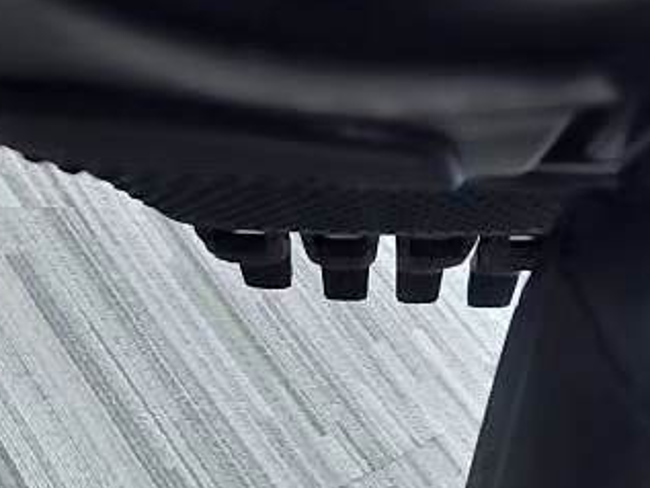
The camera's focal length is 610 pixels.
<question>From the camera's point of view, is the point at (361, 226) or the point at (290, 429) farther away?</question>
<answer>point at (290, 429)</answer>
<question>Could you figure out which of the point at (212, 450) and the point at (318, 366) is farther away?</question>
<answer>point at (318, 366)</answer>
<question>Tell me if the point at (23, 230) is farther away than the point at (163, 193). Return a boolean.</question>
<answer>true</answer>
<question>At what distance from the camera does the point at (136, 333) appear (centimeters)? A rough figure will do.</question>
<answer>75</answer>
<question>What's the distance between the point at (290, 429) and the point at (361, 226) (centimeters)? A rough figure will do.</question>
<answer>70</answer>
